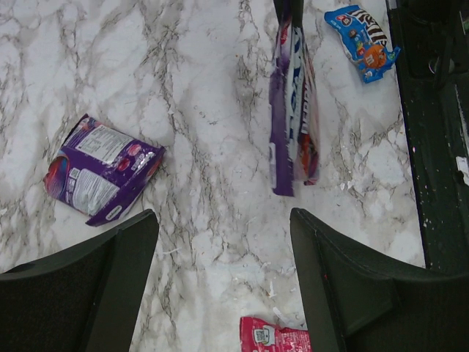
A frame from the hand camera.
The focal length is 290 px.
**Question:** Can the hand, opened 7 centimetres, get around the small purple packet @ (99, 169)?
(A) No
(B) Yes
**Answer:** (A)

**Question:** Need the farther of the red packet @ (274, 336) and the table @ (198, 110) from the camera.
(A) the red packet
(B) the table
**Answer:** (B)

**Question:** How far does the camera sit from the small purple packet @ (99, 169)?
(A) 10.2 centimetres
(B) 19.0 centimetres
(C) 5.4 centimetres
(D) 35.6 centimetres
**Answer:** (D)

